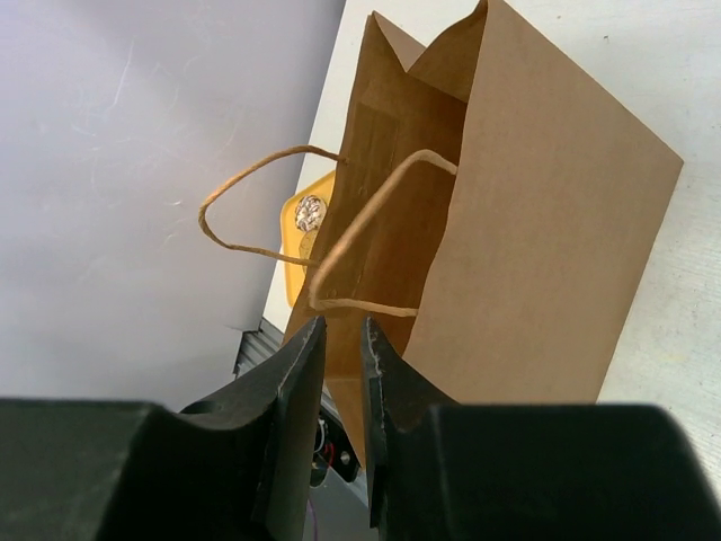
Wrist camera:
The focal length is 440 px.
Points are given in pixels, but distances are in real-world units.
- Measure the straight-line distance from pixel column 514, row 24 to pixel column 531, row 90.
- 1.3 in.
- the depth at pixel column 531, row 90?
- 9.0 in.
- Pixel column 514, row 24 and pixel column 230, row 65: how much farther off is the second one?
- 21.4 in.
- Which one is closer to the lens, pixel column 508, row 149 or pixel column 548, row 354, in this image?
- Pixel column 508, row 149.
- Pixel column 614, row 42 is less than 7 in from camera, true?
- No.
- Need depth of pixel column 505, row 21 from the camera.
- 8.4 in.
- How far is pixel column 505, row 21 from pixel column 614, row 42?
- 13.5 in.
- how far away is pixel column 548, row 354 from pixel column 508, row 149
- 7.1 in.
